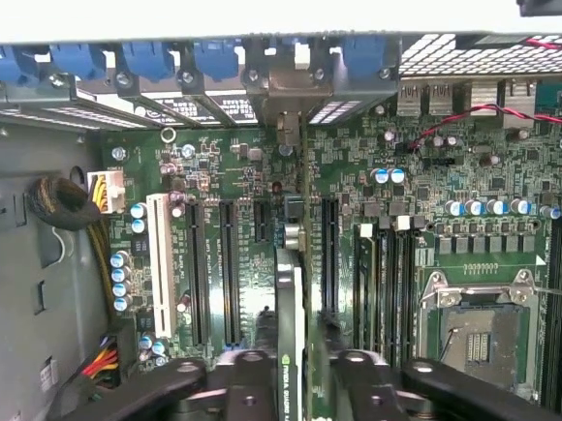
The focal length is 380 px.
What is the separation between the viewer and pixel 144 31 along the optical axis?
7.6cm

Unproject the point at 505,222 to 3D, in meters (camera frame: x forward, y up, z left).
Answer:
(0.236, -0.007, -0.139)

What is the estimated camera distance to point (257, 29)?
3.01 inches

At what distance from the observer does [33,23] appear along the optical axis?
2.97 inches

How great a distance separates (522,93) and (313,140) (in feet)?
0.370

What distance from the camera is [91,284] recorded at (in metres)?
0.223

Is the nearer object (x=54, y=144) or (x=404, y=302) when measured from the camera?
(x=54, y=144)

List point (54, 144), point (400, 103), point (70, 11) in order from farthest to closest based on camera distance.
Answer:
point (400, 103) > point (54, 144) > point (70, 11)

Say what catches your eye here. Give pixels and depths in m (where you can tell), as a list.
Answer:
- green motherboard [433,179]: 0.232 m
- gpu [290,306]

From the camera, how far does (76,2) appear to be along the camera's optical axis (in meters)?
0.075

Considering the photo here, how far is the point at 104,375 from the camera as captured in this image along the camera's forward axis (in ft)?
0.690

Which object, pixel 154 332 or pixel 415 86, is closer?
pixel 415 86

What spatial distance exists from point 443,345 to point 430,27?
0.220 metres

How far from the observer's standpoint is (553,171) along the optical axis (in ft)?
0.765

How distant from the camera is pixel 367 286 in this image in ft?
0.779

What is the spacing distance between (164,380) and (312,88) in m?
0.094

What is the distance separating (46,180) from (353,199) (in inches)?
6.44

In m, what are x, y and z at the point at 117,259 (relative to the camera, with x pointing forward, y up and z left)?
(0.226, -0.030, 0.097)
